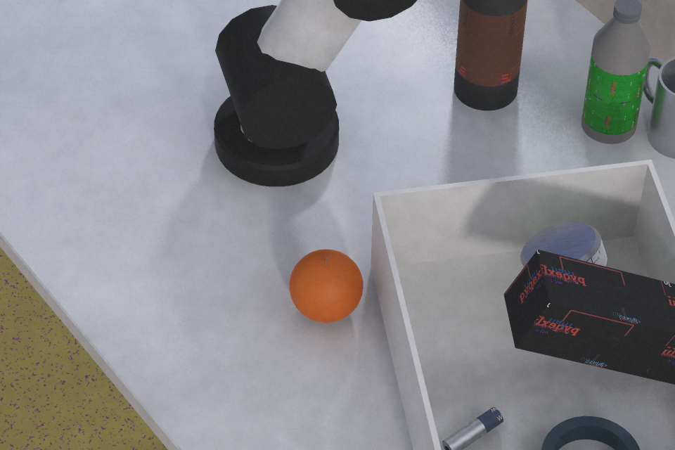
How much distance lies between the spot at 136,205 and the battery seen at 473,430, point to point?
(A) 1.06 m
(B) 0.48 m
B
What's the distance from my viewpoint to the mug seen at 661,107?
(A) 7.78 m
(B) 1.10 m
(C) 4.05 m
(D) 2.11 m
D
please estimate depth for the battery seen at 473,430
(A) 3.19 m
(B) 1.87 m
B
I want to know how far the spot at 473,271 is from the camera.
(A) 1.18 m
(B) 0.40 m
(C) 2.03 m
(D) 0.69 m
C
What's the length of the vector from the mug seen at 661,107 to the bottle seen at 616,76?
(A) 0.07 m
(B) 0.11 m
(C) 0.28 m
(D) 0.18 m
A
